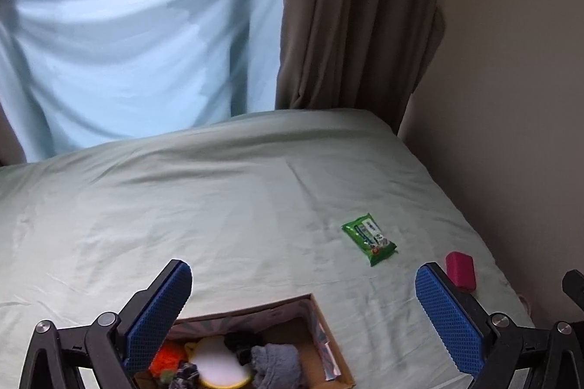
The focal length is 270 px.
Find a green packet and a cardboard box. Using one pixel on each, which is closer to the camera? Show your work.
Green packet: pixel (369, 239), depth ≈ 56.3 cm
Cardboard box: pixel (331, 360), depth ≈ 32.6 cm
Compare the depths: 32.6 < 56.3
Closer to the camera: cardboard box
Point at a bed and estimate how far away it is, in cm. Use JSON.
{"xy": [218, 199], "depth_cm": 63.4}
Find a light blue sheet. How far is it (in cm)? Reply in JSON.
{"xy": [131, 52], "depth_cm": 61.1}
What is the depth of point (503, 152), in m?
0.619
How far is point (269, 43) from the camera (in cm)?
79.4
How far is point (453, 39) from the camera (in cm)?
66.5
